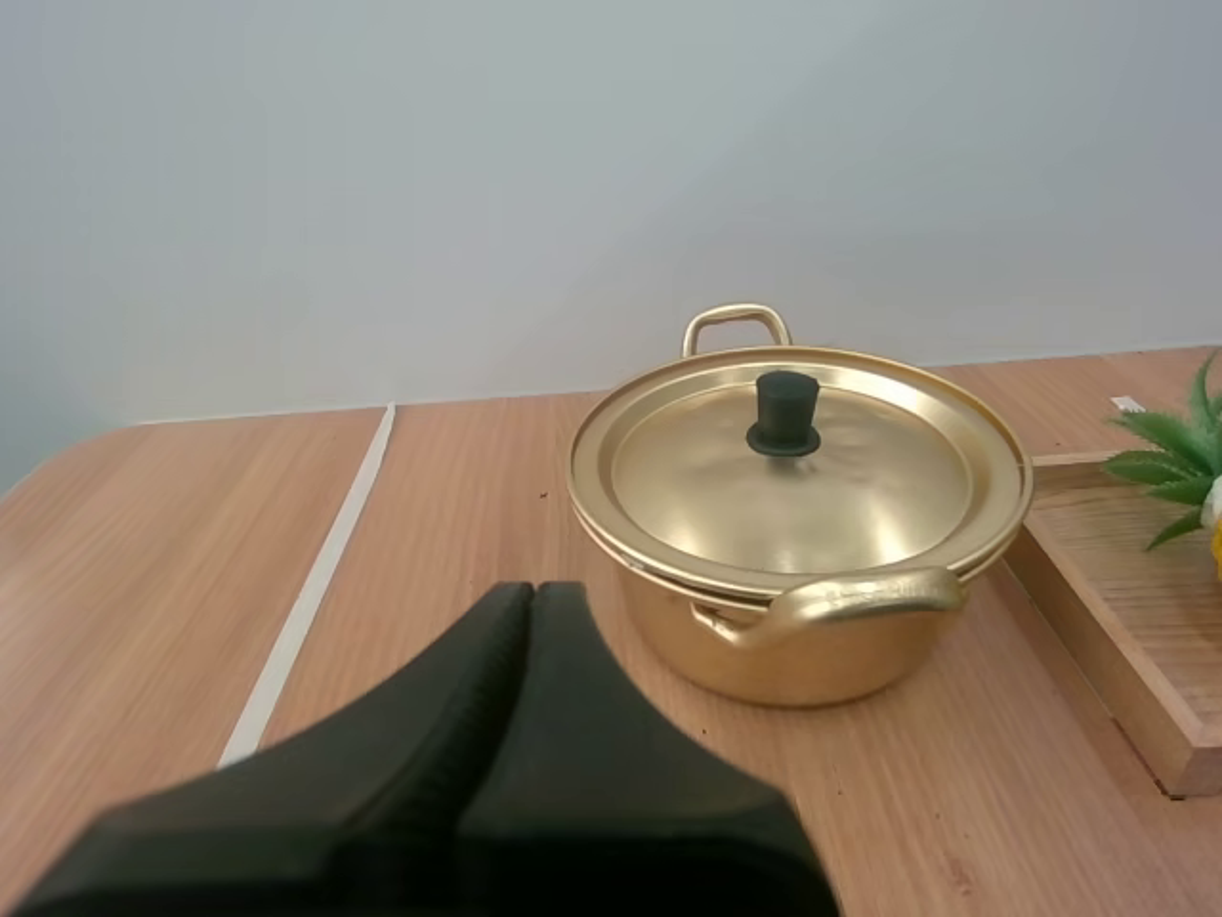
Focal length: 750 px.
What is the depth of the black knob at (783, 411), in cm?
27.7
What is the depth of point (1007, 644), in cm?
29.2
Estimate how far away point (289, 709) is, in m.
0.288
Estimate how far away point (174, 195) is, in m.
0.422
